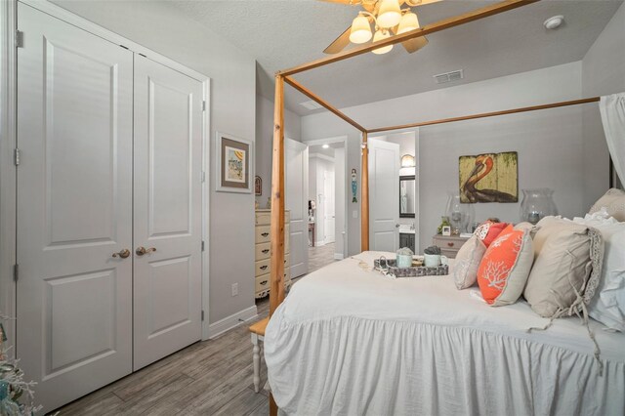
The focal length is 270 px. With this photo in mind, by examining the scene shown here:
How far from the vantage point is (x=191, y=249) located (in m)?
2.38

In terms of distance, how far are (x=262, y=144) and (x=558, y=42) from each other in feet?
11.5

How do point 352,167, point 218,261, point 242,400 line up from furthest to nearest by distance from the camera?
point 352,167 → point 218,261 → point 242,400

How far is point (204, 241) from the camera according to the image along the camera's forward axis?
2.47 metres

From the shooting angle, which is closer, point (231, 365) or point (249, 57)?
point (231, 365)

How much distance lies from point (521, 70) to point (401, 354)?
371 centimetres

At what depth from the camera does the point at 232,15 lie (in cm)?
233

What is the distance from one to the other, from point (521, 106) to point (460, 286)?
3.06m

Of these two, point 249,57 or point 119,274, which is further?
point 249,57

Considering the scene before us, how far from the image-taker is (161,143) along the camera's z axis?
2.15 meters

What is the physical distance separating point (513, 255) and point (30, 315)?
8.26 feet

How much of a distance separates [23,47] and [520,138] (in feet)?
14.8

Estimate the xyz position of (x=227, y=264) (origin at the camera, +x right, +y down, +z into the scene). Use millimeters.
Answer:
(-850, 559, 2713)

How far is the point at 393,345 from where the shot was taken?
124cm

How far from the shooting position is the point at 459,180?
365 cm

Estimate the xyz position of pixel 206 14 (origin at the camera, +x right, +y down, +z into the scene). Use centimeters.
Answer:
(-90, -165, 232)

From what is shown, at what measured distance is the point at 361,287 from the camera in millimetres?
1443

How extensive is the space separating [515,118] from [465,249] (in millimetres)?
2735

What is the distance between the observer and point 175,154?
225 centimetres

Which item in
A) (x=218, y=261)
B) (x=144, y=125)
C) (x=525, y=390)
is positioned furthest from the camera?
(x=218, y=261)

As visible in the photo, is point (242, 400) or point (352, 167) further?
point (352, 167)

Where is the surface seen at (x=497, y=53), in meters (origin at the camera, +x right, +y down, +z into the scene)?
(1.96, -1.64, 2.88)

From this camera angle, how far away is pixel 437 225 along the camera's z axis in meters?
3.77
